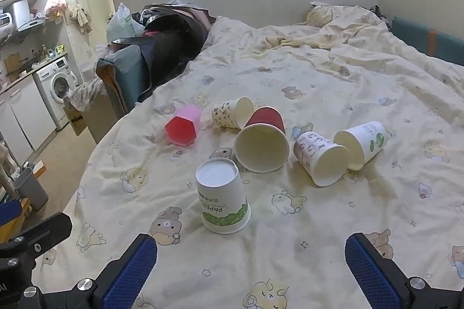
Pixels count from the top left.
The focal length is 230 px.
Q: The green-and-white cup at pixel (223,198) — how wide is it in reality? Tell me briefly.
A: It's about 5.5 centimetres across.
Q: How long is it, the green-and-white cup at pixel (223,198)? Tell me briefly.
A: My estimate is 10.0 centimetres.
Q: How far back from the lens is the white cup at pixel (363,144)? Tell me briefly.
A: Approximately 31.4 centimetres.
